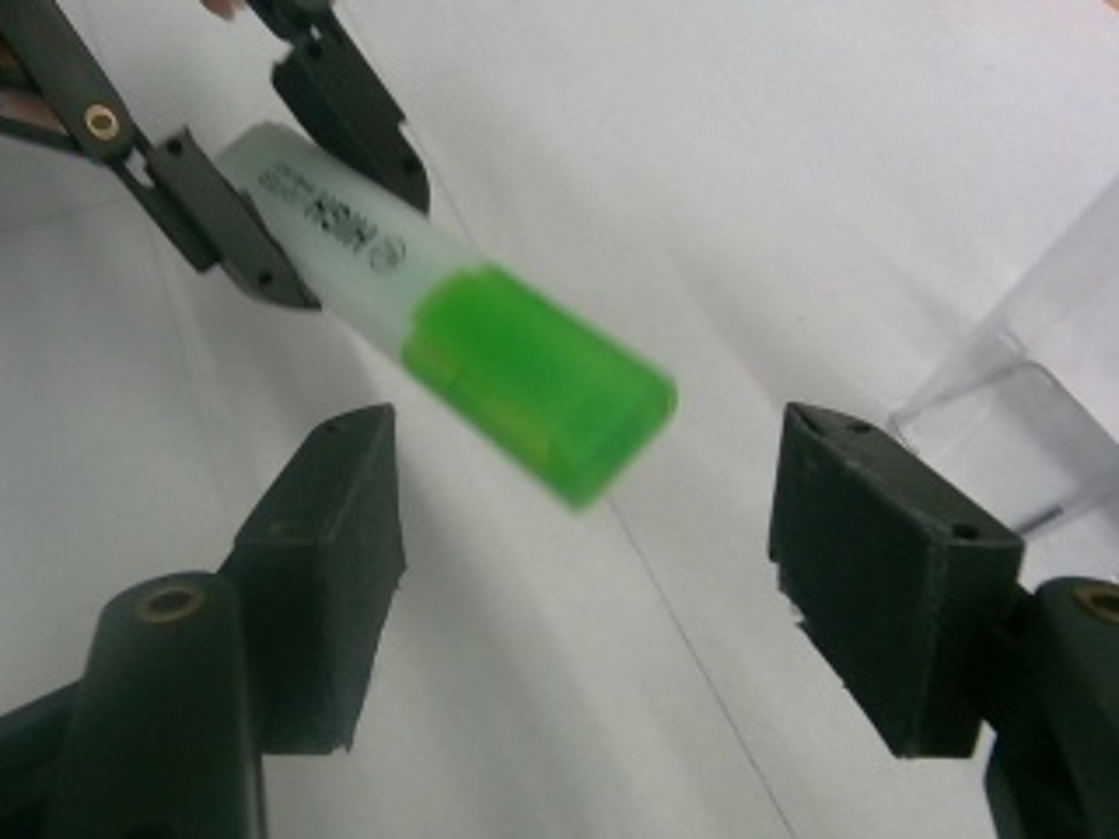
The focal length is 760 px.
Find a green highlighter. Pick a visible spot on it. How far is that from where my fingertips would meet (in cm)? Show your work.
Where the fingertips would meet: pixel (579, 463), depth: about 11.2 cm
Green highlighter: pixel (561, 393), depth: about 11.7 cm
Forward = object depth - fingertip depth = 11.7 - 11.2 = 0.5 cm
Right of the fingertips: about -0.2 cm
Down from the fingertips: about -1.0 cm
Total distance = sqrt(forward^2 + right^2 + down^2) = sqrt(0.5^2 + (-0.2)^2 + (-1.0)^2) = 1.1 cm
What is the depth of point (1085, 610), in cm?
6.4
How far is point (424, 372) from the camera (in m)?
0.128
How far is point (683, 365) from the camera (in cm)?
21.9
